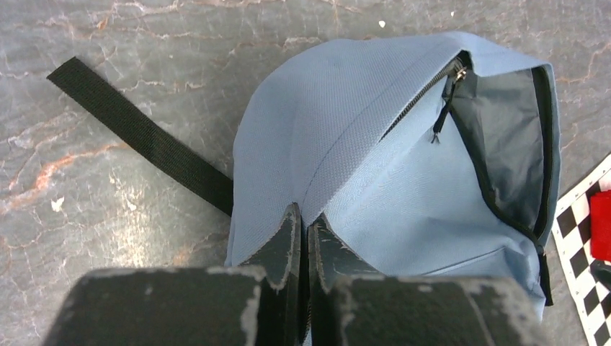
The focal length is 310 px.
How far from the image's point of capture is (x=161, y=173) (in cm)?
24.8

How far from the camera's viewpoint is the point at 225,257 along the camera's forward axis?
0.888 ft

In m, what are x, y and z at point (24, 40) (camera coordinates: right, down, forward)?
(-0.196, -0.092, 0.213)

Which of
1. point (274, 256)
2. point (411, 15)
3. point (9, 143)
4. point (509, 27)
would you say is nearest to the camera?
point (274, 256)

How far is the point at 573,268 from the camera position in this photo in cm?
46.1

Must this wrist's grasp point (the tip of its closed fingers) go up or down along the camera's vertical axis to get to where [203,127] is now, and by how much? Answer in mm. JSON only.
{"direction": "up", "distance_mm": 57}

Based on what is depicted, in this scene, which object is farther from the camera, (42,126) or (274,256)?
(42,126)

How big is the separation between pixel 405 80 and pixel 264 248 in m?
0.100

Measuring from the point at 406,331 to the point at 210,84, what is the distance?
0.262 metres

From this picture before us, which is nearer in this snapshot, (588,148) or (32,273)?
(32,273)

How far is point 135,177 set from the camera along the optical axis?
242mm

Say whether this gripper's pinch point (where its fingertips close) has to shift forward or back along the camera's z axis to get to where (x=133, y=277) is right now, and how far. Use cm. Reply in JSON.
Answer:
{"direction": "back", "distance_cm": 11.6}

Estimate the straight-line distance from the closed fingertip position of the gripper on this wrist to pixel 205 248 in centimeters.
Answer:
15.1

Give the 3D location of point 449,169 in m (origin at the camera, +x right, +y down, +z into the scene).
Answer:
(0.132, -0.004, 0.295)

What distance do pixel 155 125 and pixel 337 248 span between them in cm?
20.9

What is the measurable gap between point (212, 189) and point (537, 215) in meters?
0.303

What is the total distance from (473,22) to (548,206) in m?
0.223

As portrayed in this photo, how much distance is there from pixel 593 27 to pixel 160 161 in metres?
0.602

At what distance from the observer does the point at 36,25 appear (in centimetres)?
21.5

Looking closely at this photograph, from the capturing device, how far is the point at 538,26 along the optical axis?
15.98 inches

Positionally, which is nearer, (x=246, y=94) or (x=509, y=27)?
(x=246, y=94)

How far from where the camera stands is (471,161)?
302 mm

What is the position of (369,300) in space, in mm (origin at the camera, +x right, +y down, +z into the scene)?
(6, 13, 32)

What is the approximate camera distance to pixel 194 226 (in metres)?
0.260

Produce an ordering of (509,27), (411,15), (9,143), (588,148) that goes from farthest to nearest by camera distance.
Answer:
(588,148)
(509,27)
(411,15)
(9,143)

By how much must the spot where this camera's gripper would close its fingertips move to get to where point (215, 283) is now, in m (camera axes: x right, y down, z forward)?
(-0.008, -0.007, -0.116)

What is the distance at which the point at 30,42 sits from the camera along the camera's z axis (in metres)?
0.214
